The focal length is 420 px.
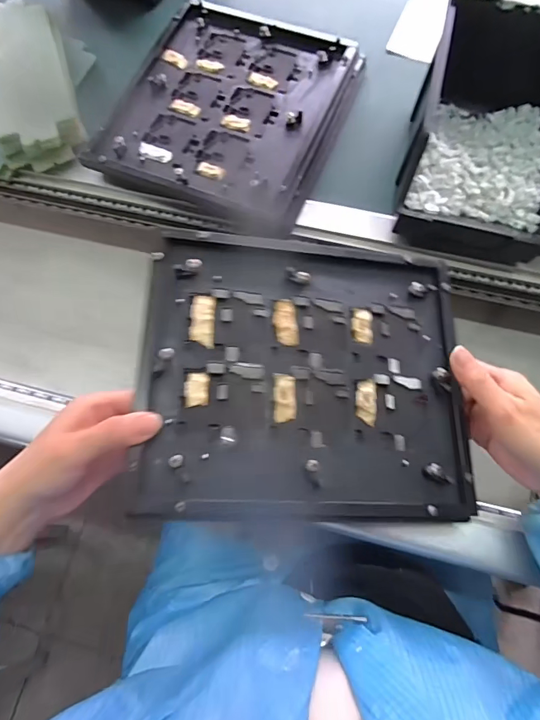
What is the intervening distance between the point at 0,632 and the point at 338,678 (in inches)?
39.34

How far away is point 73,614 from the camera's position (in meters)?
0.980

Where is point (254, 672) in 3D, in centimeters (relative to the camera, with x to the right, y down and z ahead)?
(-0.9, 18.8, 25.1)

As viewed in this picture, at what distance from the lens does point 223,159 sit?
18.35 inches

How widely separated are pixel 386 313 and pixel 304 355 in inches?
3.57

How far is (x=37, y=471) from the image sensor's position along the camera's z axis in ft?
0.953

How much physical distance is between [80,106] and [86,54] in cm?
8.1

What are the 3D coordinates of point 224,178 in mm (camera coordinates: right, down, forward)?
(-50, -197, 456)

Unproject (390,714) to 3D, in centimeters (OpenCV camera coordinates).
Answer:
(6.6, 19.6, 23.0)

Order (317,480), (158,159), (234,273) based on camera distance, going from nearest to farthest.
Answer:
(317,480)
(234,273)
(158,159)

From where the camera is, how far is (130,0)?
58.9 centimetres

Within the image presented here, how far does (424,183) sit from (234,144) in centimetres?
21.3

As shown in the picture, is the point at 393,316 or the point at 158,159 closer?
the point at 393,316

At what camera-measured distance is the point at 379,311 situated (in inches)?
15.05

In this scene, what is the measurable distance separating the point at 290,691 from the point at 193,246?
0.316 metres

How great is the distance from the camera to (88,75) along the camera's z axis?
21.51 inches

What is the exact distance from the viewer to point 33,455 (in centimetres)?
29.2

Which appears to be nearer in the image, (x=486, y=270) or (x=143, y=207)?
(x=486, y=270)

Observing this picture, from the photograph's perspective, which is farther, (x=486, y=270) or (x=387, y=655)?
(x=486, y=270)

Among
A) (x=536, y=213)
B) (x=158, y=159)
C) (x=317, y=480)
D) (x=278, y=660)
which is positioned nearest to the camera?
(x=278, y=660)

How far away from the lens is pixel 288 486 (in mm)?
317

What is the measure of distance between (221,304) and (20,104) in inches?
13.84

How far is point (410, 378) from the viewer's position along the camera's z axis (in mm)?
367
